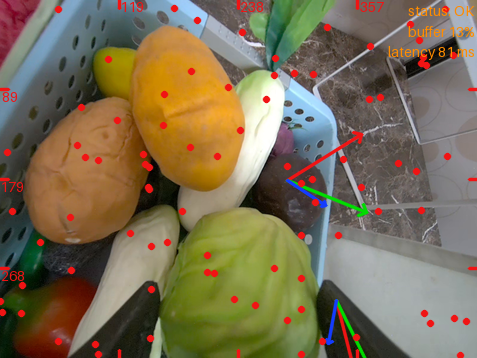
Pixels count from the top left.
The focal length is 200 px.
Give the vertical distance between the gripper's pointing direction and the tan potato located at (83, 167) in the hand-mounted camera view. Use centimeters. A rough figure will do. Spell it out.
five centimetres up
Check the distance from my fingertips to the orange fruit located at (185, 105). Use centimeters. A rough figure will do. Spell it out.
eight centimetres
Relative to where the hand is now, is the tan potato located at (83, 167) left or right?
left
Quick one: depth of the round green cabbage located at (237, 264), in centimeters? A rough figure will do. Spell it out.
eight centimetres
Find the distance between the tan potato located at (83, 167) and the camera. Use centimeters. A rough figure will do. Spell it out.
nine centimetres
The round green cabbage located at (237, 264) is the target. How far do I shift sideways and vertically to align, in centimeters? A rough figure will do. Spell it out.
zero centimetres right and two centimetres up
